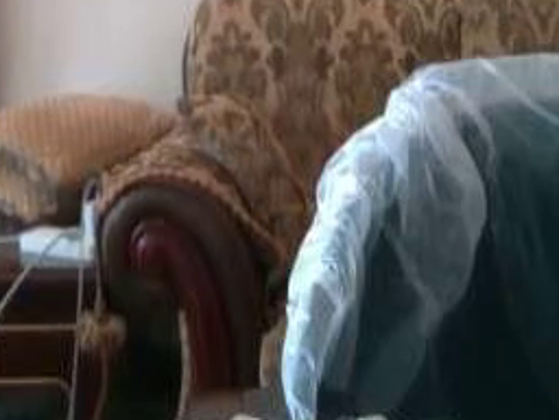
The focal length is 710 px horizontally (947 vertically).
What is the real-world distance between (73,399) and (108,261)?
23.2cm

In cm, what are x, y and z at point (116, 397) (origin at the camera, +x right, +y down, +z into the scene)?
(-33.7, 28.5, 144.9)

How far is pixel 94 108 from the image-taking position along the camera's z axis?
186.0 cm

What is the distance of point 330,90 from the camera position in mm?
1887

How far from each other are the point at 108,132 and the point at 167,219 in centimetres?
51.0

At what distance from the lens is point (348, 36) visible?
74.75 inches

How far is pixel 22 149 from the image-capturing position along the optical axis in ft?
5.56

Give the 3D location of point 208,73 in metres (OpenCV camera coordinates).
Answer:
(-0.196, -0.276, 1.888)

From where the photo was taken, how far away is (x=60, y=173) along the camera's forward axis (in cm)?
163.3

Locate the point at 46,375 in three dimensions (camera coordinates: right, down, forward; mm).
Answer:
(-484, 254, 1456)

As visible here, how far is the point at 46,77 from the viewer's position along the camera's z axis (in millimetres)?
2190

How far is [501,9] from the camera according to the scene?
193.1 centimetres

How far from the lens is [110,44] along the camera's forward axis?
2182 mm

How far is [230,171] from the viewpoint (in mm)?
1484

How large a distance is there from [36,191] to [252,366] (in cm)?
65.1
